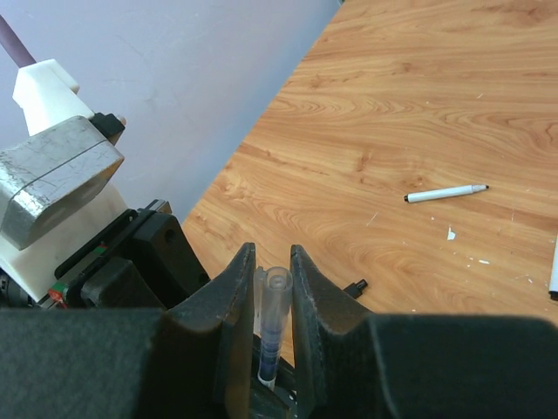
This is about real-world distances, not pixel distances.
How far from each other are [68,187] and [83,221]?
4.7cm

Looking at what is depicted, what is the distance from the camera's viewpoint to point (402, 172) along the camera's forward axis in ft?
1.39

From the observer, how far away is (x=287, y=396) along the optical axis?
7.57 inches

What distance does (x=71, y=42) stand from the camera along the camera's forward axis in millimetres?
555

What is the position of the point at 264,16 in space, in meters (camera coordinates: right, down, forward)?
(-0.026, -0.415, 0.732)

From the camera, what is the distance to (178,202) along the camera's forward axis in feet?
2.44

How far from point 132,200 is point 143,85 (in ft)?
0.74

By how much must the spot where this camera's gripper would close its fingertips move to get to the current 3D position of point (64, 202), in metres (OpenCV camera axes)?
(-0.069, -0.021, -0.030)

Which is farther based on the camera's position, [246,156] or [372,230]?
[246,156]

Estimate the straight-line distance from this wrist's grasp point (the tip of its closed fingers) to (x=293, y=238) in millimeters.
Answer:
333

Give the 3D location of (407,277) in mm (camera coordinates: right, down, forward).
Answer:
(136, 72, 351)

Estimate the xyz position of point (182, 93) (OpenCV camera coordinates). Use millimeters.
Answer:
(-190, -229, 681)

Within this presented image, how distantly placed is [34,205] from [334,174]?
0.42m

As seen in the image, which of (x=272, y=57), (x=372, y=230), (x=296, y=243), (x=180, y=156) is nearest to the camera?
(x=372, y=230)

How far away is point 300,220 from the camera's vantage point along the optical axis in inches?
19.30

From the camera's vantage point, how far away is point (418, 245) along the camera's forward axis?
0.36 m

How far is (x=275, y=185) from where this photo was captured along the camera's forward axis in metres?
0.57

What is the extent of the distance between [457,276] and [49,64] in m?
0.35

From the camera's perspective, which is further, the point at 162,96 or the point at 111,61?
the point at 162,96

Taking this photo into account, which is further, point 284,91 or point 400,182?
point 284,91

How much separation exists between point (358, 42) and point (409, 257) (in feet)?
1.53

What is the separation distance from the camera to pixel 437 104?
448 millimetres

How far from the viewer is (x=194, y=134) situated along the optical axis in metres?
0.72

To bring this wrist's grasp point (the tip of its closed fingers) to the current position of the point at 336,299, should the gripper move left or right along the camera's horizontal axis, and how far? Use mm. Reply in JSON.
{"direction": "right", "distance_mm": 22}

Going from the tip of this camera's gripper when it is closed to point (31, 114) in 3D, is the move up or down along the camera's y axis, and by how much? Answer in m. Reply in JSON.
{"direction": "up", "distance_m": 0.057}

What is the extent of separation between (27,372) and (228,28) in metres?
0.77

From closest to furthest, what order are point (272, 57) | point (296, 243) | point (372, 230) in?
point (372, 230) → point (296, 243) → point (272, 57)
